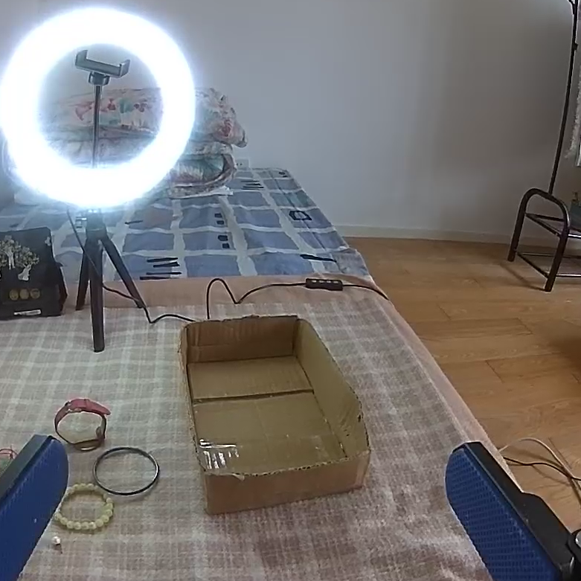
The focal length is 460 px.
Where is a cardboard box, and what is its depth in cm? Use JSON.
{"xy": [276, 413], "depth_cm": 54.1}
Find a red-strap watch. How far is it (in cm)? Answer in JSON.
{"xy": [69, 407], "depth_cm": 46.3}
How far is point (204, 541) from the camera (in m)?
0.383
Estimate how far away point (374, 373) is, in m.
0.617
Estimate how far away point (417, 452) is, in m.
0.489
